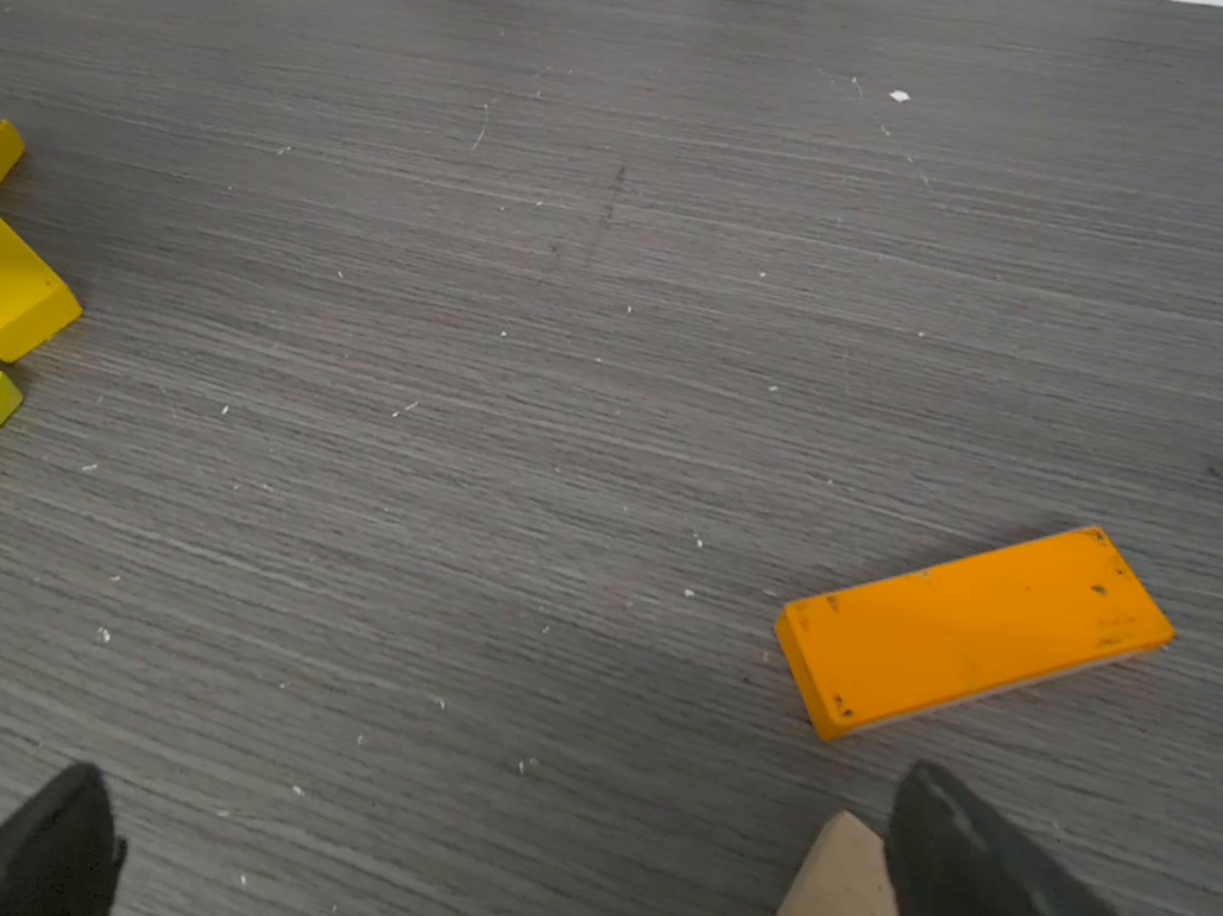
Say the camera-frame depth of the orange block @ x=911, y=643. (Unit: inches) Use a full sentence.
Measured from the camera, the orange block @ x=911, y=643 is 7.5 inches away.

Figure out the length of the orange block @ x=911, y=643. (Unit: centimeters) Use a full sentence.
At its longest, the orange block @ x=911, y=643 measures roughly 9.0 centimeters.

